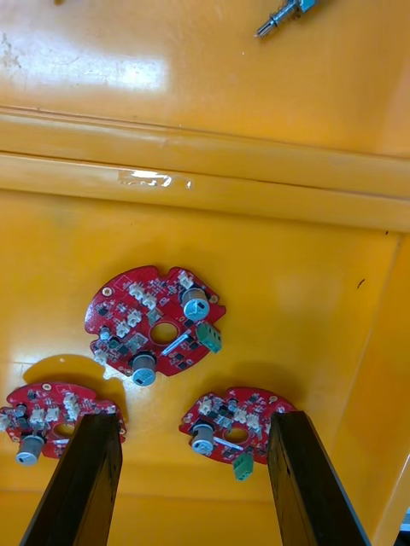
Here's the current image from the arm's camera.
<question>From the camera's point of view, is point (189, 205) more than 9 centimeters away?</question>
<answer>Yes</answer>
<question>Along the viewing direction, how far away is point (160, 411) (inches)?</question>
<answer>10.4 inches</answer>
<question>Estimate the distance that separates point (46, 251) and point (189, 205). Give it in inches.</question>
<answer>4.6 inches</answer>
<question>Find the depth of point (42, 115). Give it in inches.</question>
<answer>7.5 inches</answer>
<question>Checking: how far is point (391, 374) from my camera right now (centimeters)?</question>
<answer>22.3 centimeters</answer>
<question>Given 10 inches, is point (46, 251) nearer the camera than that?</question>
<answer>Yes</answer>
